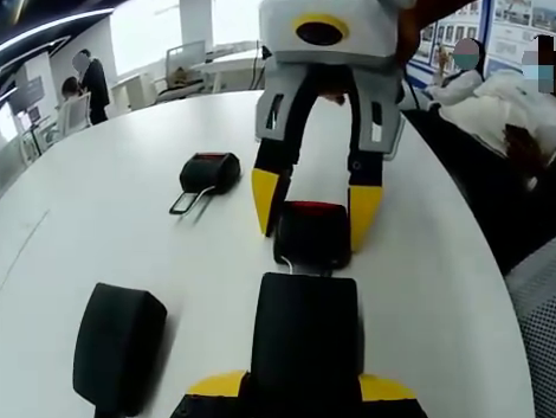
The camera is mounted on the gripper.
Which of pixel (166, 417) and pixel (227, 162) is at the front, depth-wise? pixel (166, 417)
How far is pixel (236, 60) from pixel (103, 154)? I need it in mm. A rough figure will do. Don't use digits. one thousand five hundred forty millimetres
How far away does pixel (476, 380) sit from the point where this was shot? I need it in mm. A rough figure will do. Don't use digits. eighty-nine millimetres
